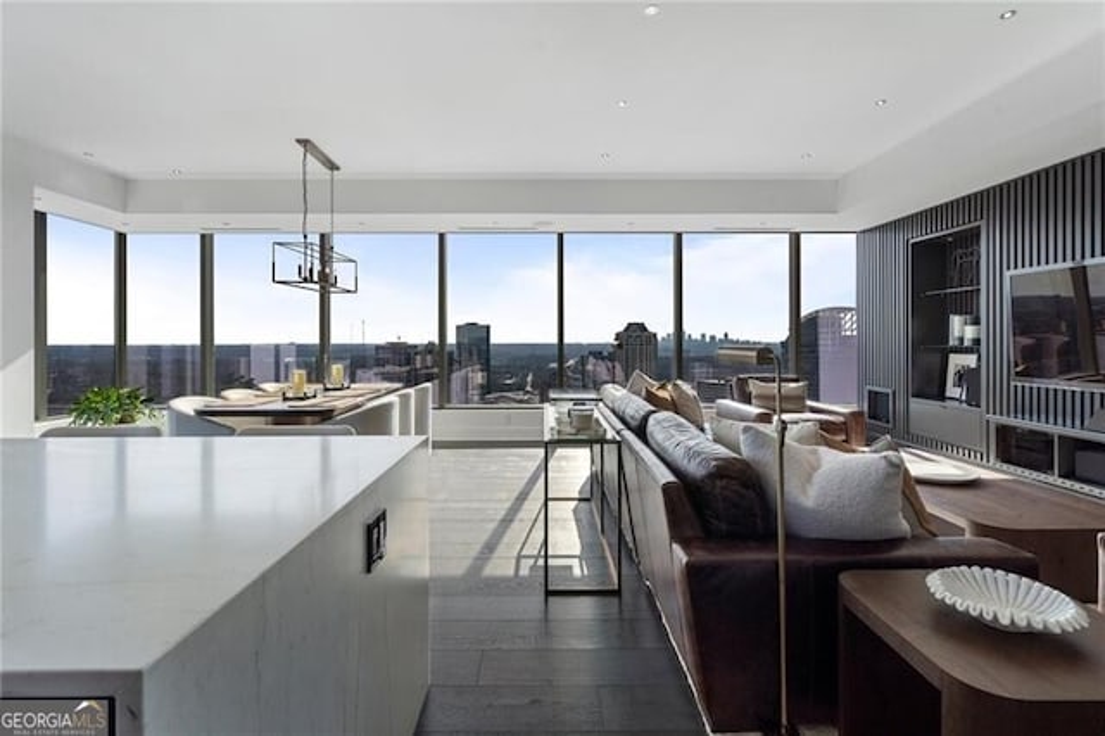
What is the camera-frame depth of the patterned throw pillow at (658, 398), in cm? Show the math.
Opposite edges: (643, 398), (673, 398)
Physical size parallel to the image plane ≈ 22.0 cm
Size in pixels = 673 - 643 = 30 px
Focal length ≈ 610 px
Depth = focal length * physical size / size in pixels = 610 * 22.0 / 30 = 447.3 cm
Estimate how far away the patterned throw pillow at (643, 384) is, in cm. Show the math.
Opposite edges: (633, 371), (656, 385)
Physical size parallel to the image plane ≈ 23.9 cm
Size in pixels = sqrt((656 - 633)^2 + (385 - 371)^2) = 27 px
Depth = focal length * physical size / size in pixels = 610 * 23.9 / 27 = 540.0 cm
